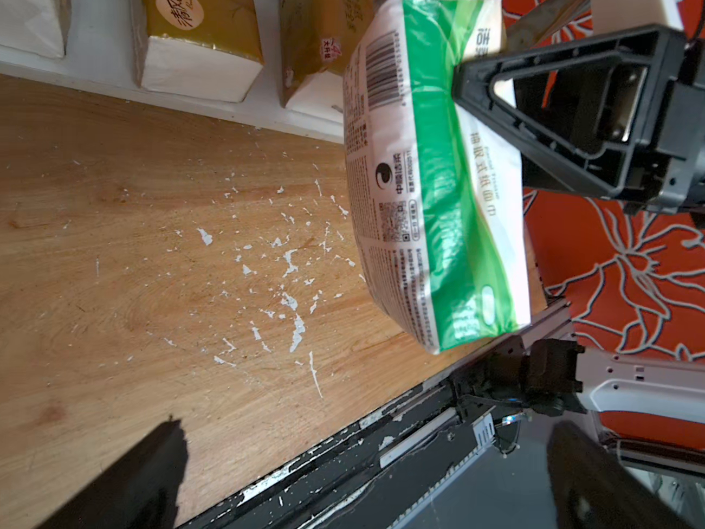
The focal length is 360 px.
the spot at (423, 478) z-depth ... 493 millimeters
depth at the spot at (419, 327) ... 151 millimeters
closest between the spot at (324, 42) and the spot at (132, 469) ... The spot at (132, 469)
